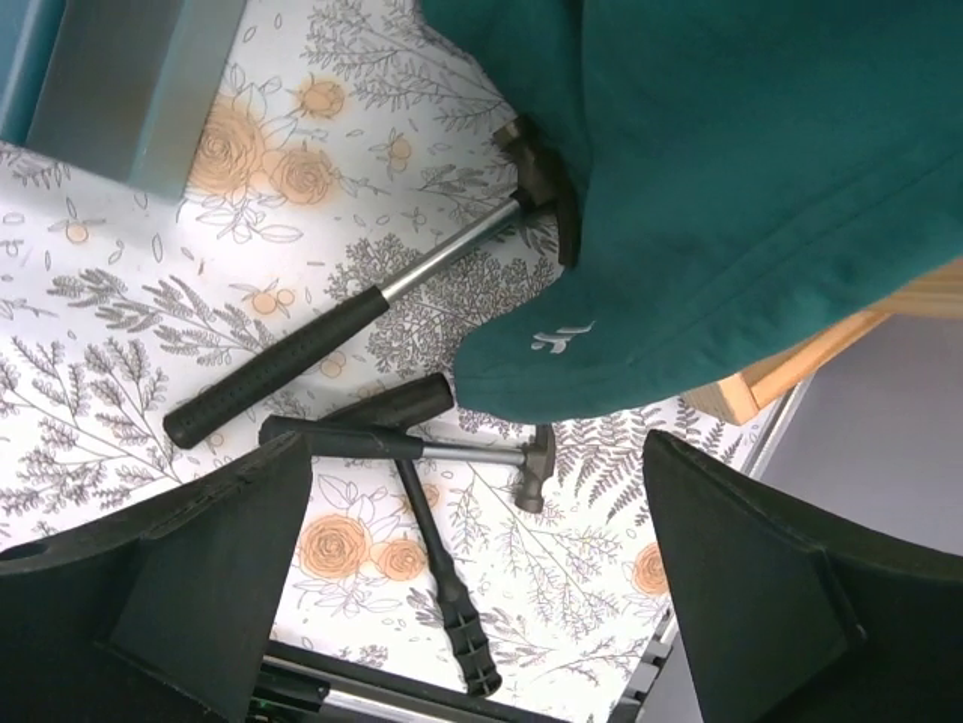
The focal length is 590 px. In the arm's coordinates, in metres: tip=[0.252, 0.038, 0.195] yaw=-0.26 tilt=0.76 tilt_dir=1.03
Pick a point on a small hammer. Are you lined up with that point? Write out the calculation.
Small hammer: pixel (422, 446)
Going straight down, the gripper lands at: (395, 353)
Gap right in the image ≈ 0.009 m
Gap up in the image ≈ -0.046 m
Image right, in the arm's axes = (cos(yaw), sin(yaw)) = (cos(-0.26), sin(-0.26)) = (0.966, -0.257)
Image up, in the arm's axes = (-sin(yaw), cos(yaw)) = (0.257, 0.966)
Move = gap right × image right + gap up × image up = 0.009 × (0.966, -0.257) + (-0.046) × (0.257, 0.966) = (-0.003, -0.047) m
Target = tip + move = (0.252, 0.038) + (-0.003, -0.047) = (0.249, -0.009) m
Distance to move = √((-0.003)² + (-0.047)²) = 0.047 m
Lined up (within 0.02 m)? 0.047 ≥ 0.02, so no
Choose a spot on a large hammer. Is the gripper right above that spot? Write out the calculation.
Large hammer: pixel (346, 323)
Going straight down, the gripper lands at: (395, 353)
Gap right in the image ≈ -0.026 m
Gap up in the image ≈ 0.018 m
Image right, in the arm's axes = (cos(yaw), sin(yaw)) = (cos(-0.26), sin(-0.26)) = (0.966, -0.257)
Image up, in the arm's axes = (-sin(yaw), cos(yaw)) = (0.257, 0.966)
Move = gap right × image right + gap up × image up = -0.026 × (0.966, -0.257) + 0.018 × (0.257, 0.966) = (-0.020, 0.024) m
Target = tip + move = (0.252, 0.038) + (-0.020, 0.024) = (0.232, 0.062) m
Distance to move = √((-0.020)² + 0.024²) = 0.031 m
Lined up (within 0.02 m)? 0.031 ≥ 0.02, so no
